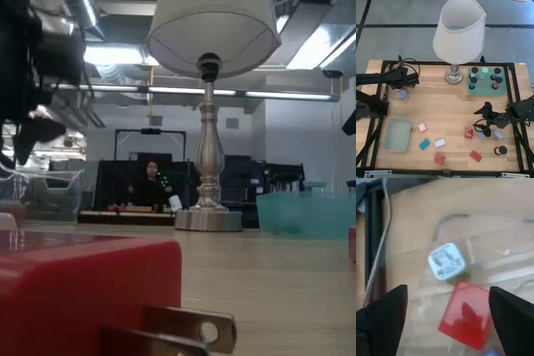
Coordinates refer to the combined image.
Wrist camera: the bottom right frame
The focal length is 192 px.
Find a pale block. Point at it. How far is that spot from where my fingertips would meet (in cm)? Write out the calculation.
Where the fingertips would meet: at (447, 293), depth ~ 11.0 cm
Pale block: at (445, 262), depth ~ 19.2 cm
Forward = object depth - fingertip depth = 19.2 - 11.0 = 8.2 cm
Right of the fingertips ~ 0.6 cm
Down from the fingertips ~ -1.7 cm
Total distance = sqrt(forward**2 + right**2 + down**2) = sqrt(8.2**2 + 0.6**2 + (-1.7)**2) = 8.4 cm
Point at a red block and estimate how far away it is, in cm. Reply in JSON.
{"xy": [467, 316], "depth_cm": 18.4}
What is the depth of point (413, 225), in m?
0.267
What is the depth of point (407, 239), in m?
0.265
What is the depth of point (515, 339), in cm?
7.8
